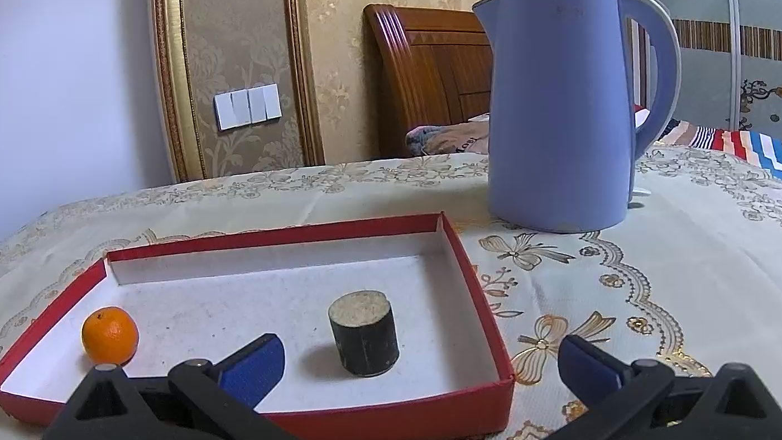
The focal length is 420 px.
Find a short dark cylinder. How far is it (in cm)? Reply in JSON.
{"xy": [363, 321], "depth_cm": 20.2}
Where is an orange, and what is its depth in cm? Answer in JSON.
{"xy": [108, 331], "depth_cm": 20.7}
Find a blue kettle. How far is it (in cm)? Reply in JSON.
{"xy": [567, 143], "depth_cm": 34.3}
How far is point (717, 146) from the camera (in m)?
1.53
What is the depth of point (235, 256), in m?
0.32
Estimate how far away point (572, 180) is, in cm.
35.1
